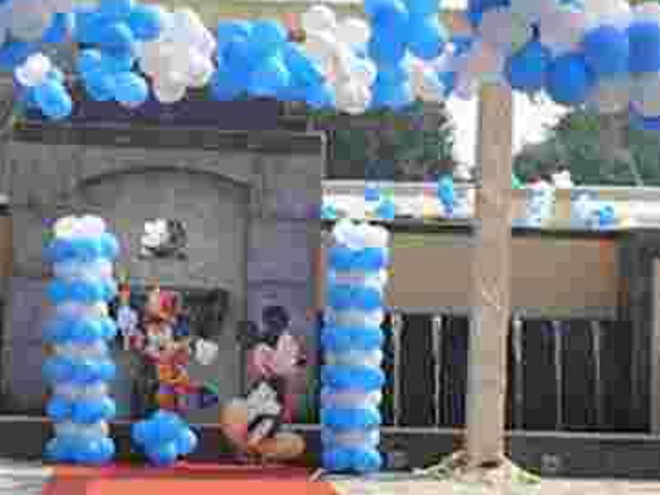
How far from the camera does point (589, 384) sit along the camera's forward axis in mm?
18755

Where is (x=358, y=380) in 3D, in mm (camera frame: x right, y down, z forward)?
(236, 1110, 15263)

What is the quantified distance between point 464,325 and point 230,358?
9.20ft

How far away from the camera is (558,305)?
19.3m

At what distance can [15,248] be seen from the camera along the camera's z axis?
1738cm

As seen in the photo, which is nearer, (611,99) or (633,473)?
(611,99)

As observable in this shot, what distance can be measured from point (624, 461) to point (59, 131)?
6223mm

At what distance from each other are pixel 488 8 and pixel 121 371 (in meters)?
12.3

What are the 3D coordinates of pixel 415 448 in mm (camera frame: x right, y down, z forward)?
(735, 1733, 15814)

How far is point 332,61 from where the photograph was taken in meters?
12.2

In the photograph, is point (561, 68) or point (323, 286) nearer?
point (561, 68)

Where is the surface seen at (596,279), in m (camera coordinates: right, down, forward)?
(2.83, 0.34, 19.39)

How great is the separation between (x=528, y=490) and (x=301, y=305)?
3983mm

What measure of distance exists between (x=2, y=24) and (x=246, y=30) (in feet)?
20.8

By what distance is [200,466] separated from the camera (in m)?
15.3

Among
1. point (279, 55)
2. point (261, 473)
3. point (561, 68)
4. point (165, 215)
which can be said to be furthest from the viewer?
point (165, 215)

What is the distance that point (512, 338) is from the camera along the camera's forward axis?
61.3 ft

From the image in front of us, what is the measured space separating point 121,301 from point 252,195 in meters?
1.64

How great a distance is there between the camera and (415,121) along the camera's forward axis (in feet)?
127

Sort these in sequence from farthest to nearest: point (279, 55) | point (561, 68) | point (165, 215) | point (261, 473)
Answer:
1. point (165, 215)
2. point (261, 473)
3. point (279, 55)
4. point (561, 68)

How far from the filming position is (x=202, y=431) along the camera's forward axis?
52.6 ft

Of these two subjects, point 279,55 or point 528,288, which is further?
point 528,288

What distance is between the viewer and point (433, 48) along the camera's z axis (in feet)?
30.6
